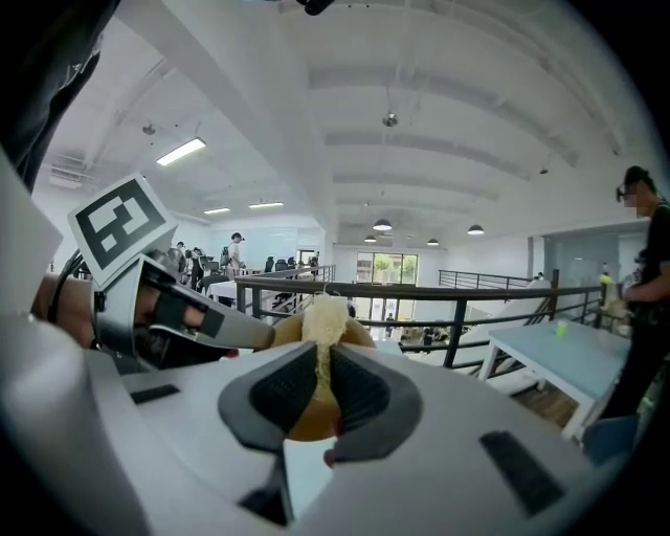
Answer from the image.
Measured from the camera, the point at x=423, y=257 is 5.99 meters away.
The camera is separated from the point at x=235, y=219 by 5.17 meters.
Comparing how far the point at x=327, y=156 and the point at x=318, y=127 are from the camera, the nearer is the point at x=318, y=127.
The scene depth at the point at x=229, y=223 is 5.16 meters.
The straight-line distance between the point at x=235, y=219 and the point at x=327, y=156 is 3.90 meters.
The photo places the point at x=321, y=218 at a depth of 3.63 meters.
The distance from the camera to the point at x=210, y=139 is 2.25 meters.
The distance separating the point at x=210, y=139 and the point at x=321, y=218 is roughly 3.00 meters.
